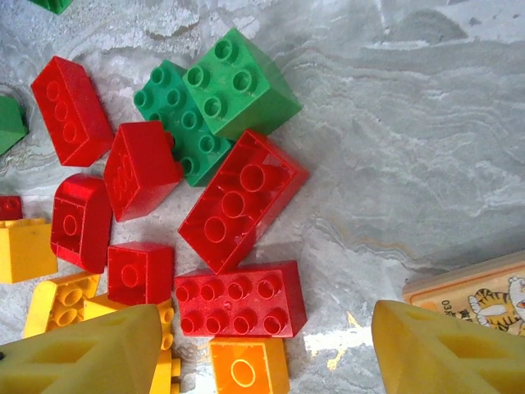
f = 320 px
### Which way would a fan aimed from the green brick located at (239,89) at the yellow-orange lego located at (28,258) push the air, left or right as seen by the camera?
Left

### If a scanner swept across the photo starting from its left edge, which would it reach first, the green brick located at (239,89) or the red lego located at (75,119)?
The red lego

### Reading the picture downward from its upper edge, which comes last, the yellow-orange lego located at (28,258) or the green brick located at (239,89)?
The yellow-orange lego

